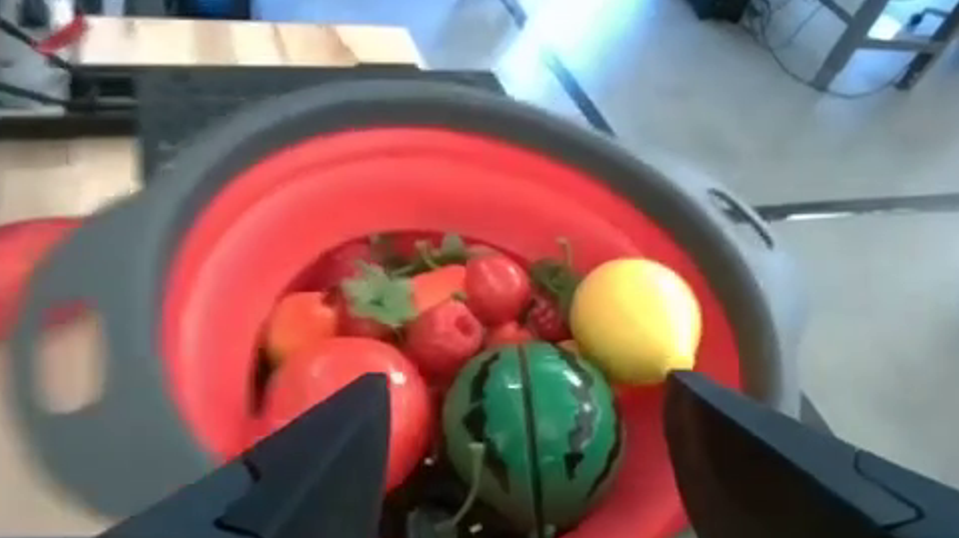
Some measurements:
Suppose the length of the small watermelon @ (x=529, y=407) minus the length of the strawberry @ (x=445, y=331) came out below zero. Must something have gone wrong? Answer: yes
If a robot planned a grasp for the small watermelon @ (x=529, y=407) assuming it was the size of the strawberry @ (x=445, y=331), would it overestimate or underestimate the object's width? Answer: underestimate
